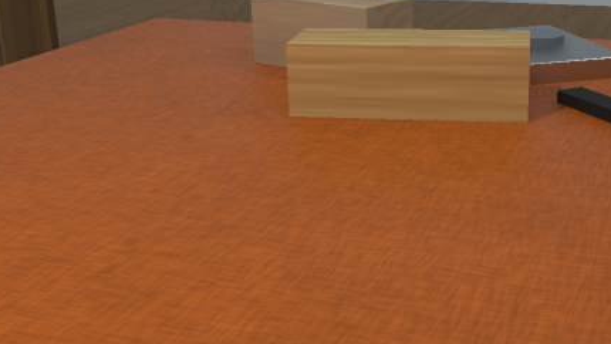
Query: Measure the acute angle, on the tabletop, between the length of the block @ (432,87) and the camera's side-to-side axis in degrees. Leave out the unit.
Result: 13
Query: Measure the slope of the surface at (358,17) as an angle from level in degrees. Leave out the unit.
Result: 90
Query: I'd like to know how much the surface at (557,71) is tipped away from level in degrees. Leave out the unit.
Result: 90
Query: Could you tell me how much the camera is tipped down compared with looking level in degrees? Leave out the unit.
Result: 19
